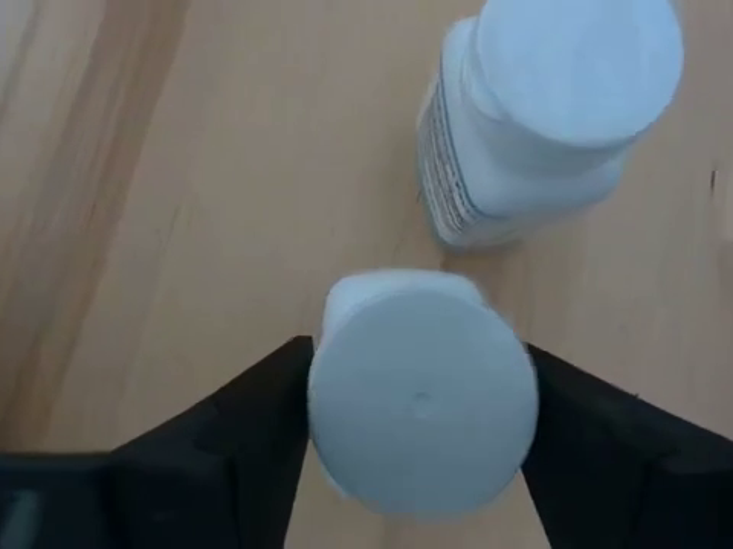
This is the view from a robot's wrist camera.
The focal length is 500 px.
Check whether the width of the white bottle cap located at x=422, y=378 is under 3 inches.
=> yes
